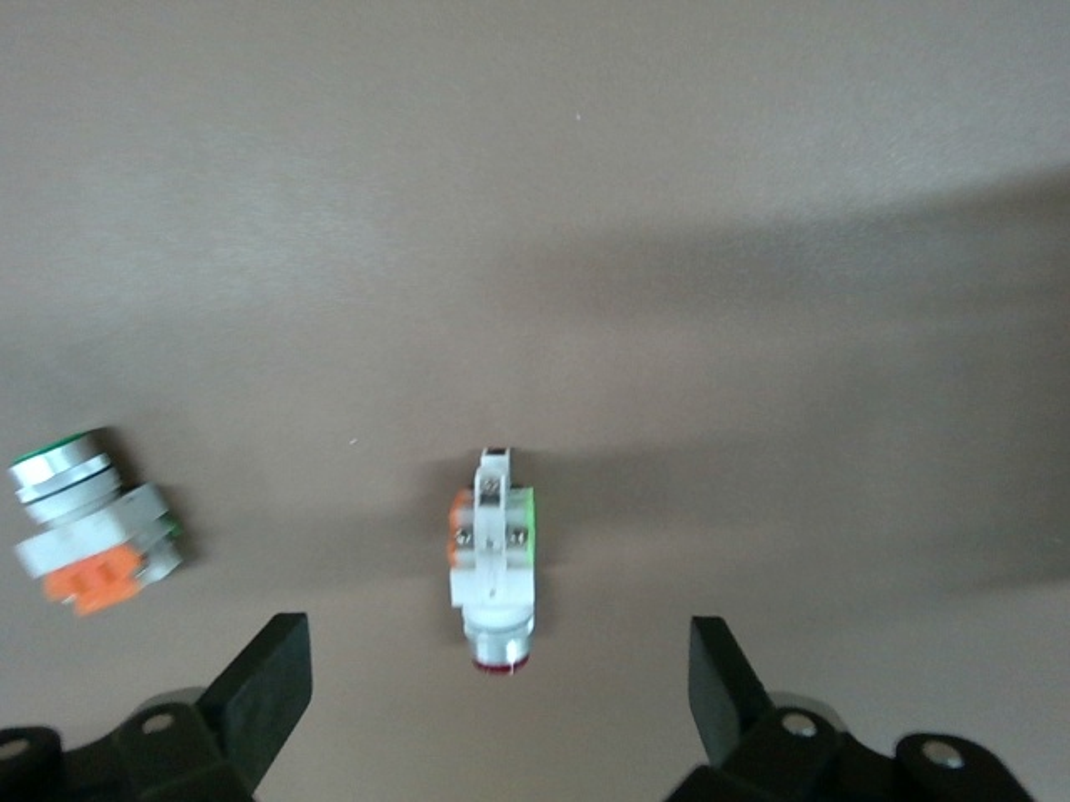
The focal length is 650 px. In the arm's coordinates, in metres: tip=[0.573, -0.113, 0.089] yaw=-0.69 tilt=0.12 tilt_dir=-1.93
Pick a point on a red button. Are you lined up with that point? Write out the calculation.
Red button: pixel (494, 563)
Going straight down, the gripper lands at: (503, 549)
Gap right in the picture ~ -0.003 m
Gap up in the picture ~ -0.005 m
Picture right, in the arm's axes = (cos(yaw), sin(yaw)) = (cos(-0.69), sin(-0.69)) = (0.771, -0.637)
Picture up, in the arm's axes = (-sin(yaw), cos(yaw)) = (0.637, 0.771)
Move = gap right * picture right + gap up * picture up = -0.003 * (0.771, -0.637) + (-0.005) * (0.637, 0.771) = (-0.005, -0.002) m
Target = tip + move = (0.573, -0.113) + (-0.005, -0.002) = (0.568, -0.115) m
Distance to move = sqrt((-0.005)**2 + (-0.002)**2) = 0.005 m
Lined up (within 0.02 m)? 0.005 < 0.02, so yes
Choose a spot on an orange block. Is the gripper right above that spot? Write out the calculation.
Orange block: pixel (99, 577)
Going straight down, the gripper lands at: (503, 549)
Gap right in the picture ~ -0.149 m
Gap up in the picture ~ -0.011 m
Picture right, in the arm's axes = (cos(yaw), sin(yaw)) = (cos(-0.69), sin(-0.69)) = (0.771, -0.637)
Picture up, in the arm's axes = (-sin(yaw), cos(yaw)) = (0.637, 0.771)
Move = gap right * picture right + gap up * picture up = -0.149 * (0.771, -0.637) + (-0.011) * (0.637, 0.771) = (-0.122, 0.086) m
Target = tip + move = (0.573, -0.113) + (-0.122, 0.086) = (0.451, -0.027) m
Distance to move = sqrt((-0.122)**2 + 0.086**2) = 0.149 m
Lined up (within 0.02 m)? 0.149 >= 0.02, so no
